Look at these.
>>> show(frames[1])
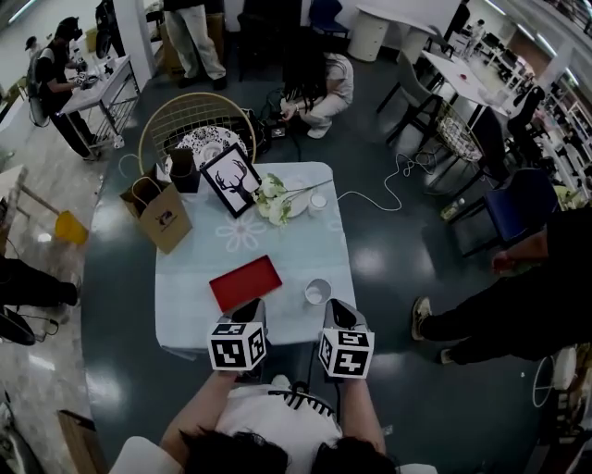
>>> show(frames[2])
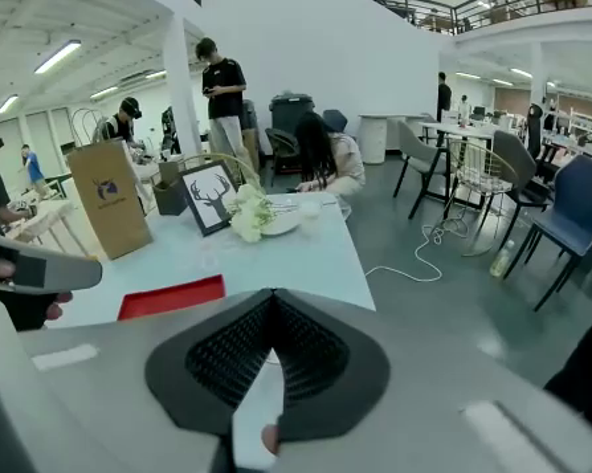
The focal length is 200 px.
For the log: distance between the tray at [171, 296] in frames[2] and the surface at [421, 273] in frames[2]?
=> 4ft
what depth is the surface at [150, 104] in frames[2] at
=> 11ft
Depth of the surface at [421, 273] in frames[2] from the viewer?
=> 4ft
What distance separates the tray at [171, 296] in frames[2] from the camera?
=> 1ft
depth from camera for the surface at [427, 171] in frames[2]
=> 5ft
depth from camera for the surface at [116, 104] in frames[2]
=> 10ft
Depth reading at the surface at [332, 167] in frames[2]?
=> 4ft
